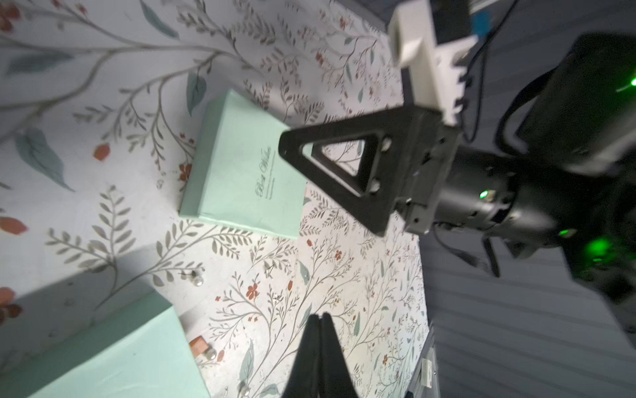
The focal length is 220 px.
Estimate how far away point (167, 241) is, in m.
0.159
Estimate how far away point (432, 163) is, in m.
0.125
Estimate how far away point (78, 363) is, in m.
0.102
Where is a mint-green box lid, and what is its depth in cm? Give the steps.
Pixel: (243, 189)
Opposite edges: (238, 227), (262, 109)
Apparent size = sqrt((262 - 238)^2 + (227 - 109)^2) = 120 px
Real size: about 8.5 cm
Distance = focal length * real size / apparent size = 220 * 8.5 / 120 = 15.6 cm
